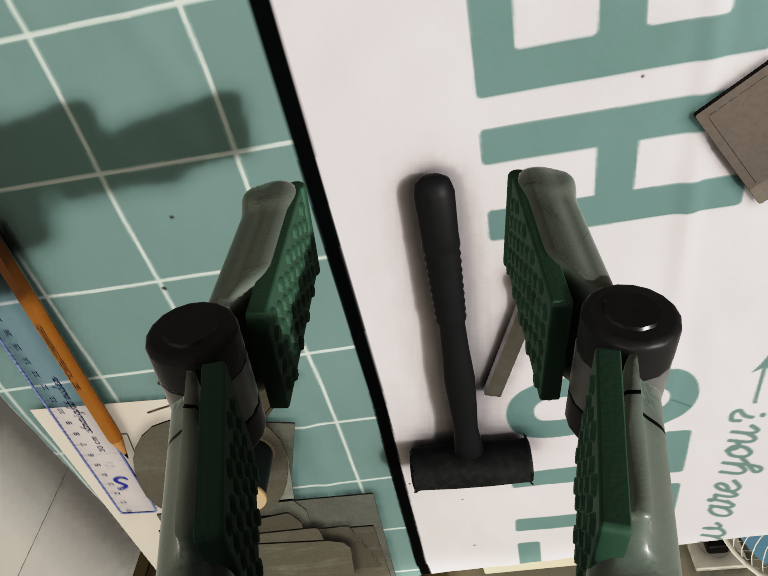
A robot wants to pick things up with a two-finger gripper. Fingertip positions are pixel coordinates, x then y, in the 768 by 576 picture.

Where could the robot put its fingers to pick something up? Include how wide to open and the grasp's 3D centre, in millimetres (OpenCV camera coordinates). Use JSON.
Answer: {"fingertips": [[417, 343], [492, 335]], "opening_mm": 37, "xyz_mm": [34, 25, 318]}

